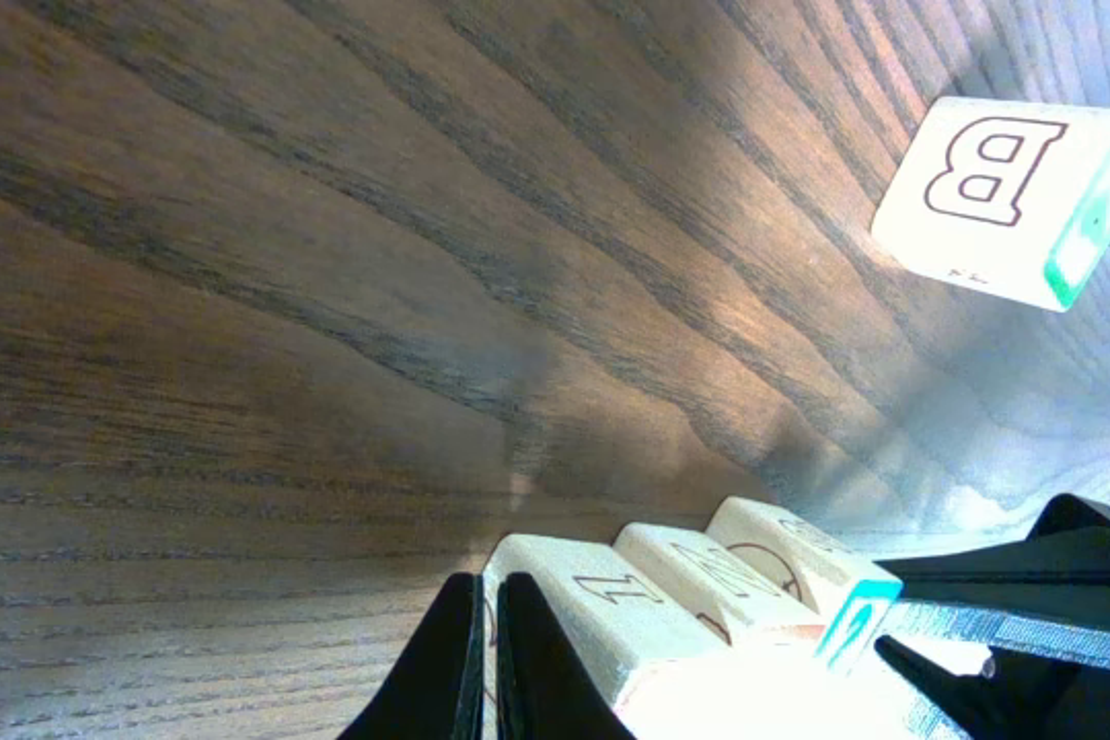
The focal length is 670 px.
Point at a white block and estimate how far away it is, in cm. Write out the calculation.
Position in the image: (734, 599)
Edges: (630, 524), (800, 649)
Size in pixels = sqrt((800 - 630)^2 + (649 - 524)^2) = 211 px
Physical size ≈ 3.8 cm
Depth = focal length * physical size / size in pixels = 670 * 3.8 / 211 = 12.1 cm
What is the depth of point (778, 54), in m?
0.100
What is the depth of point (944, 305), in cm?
17.5
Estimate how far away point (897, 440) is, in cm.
19.5
